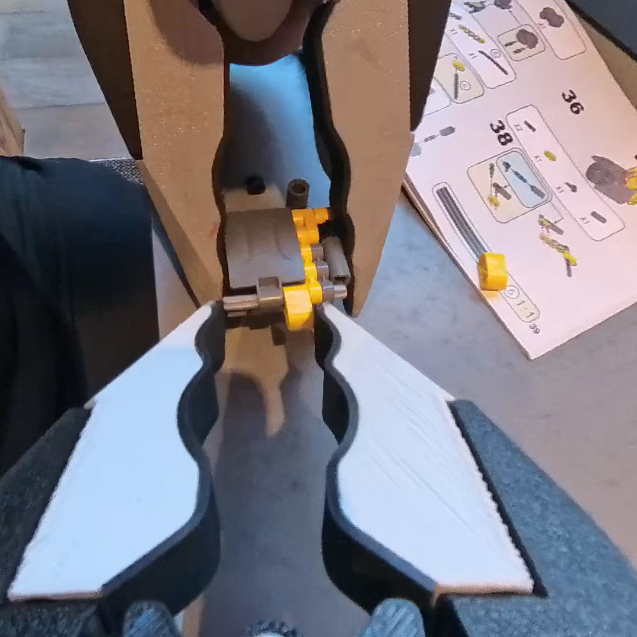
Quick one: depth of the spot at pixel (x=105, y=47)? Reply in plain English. It's about 125 millimeters away.
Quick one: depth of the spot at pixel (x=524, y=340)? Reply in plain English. It's about 195 millimeters away.
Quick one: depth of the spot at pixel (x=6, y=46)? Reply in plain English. It's about 1144 millimeters away.
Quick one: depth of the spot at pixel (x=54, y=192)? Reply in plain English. It's about 337 millimeters away.
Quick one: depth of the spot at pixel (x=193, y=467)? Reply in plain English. It's about 77 millimeters away.
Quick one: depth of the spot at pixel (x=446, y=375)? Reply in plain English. It's about 184 millimeters away.
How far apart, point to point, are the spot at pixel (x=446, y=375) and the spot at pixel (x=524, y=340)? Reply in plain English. That's roughly 36 millimeters.
